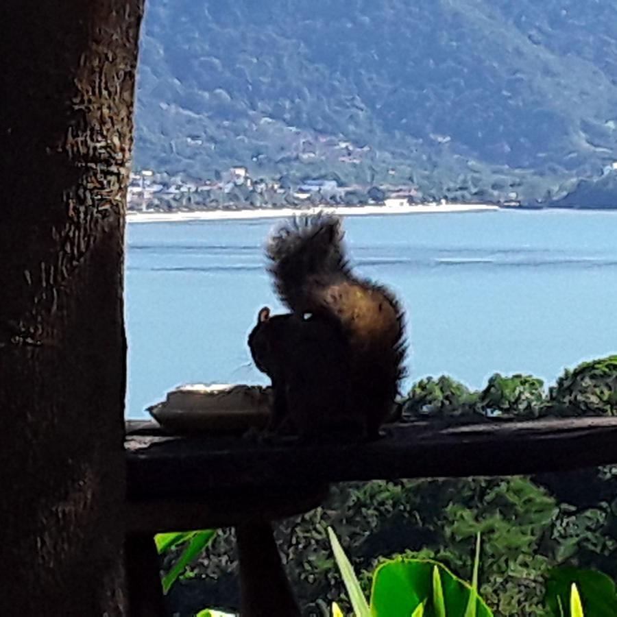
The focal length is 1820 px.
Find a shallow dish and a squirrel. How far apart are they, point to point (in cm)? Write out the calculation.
Shallow dish: at (213, 408), depth ≈ 193.5 cm
Squirrel: at (326, 337), depth ≈ 195.4 cm
Offset in the image plane ≈ 14.2 cm
Depth offset = 195.4 - 193.5 = 1.9 cm
Distance = √(offset in the image plane² + depth offset²) = √(14.2² + 1.9²) = 14.3 cm
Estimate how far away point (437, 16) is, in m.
2.924
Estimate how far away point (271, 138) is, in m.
2.817
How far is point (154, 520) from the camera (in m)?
1.867
